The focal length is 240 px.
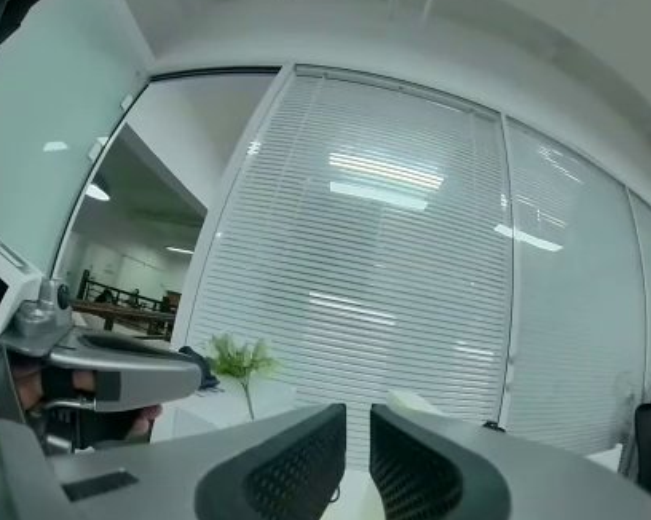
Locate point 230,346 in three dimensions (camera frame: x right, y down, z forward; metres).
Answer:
(-0.226, 0.197, 0.531)

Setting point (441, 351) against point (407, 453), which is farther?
point (441, 351)

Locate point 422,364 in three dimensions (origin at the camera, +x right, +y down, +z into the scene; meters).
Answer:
(0.294, 0.320, 0.657)

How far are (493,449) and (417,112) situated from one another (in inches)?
49.29

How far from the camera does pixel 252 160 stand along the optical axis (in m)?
0.931

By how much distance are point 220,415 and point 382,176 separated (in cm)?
87.1

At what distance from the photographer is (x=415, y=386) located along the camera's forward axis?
635mm

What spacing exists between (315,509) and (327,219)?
797 mm

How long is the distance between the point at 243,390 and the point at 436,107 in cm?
133.1

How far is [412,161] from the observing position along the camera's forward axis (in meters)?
0.897

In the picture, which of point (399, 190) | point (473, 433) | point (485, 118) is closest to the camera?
point (473, 433)

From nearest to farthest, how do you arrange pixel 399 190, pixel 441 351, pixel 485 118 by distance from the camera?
pixel 441 351
pixel 399 190
pixel 485 118

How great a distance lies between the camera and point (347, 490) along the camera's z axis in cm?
44.9

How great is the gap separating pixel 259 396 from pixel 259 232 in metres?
0.548

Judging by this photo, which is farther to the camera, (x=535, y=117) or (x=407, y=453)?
(x=535, y=117)

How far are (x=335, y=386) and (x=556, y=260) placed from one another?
0.985 meters

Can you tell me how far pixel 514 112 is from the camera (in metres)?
0.934

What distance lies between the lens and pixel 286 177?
0.895m

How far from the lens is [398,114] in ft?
3.237

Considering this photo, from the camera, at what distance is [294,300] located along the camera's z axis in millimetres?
744

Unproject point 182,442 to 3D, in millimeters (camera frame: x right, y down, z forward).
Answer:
(-50, 58, 62)

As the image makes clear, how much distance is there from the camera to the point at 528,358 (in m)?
0.618

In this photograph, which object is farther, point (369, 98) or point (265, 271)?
point (369, 98)
